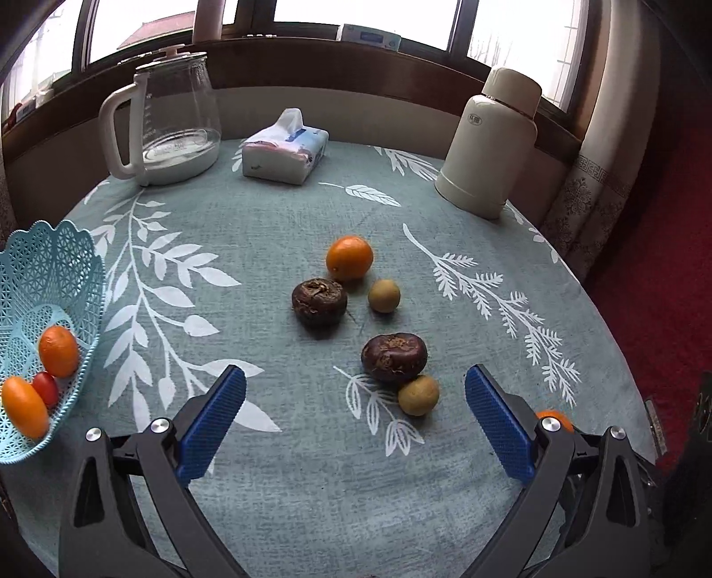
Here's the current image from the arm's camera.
Operator: What's the camera's distance to point [201, 335], in centimeters? Number only.
Robot: 17.5
Operator: Which of the two, point [432, 331] or point [233, 504], is further from the camera?
Robot: point [432, 331]
Operator: What is the depth value of point [518, 206], in centimeters? Number only.
Robot: 77.4
